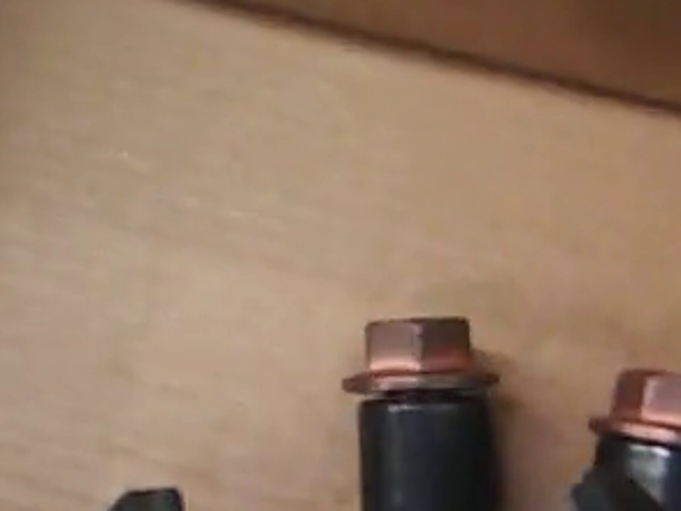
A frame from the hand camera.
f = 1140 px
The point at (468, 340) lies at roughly 16.8 cm from the camera.
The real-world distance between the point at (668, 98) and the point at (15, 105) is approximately 11.2 cm.
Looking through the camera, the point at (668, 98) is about 18.7 cm away.
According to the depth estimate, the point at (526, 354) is 18.3 cm from the camera.
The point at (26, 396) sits 19.0 cm from the camera.
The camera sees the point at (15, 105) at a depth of 20.0 cm.
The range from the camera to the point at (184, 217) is 19.3 cm.
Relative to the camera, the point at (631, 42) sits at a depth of 17.5 cm.
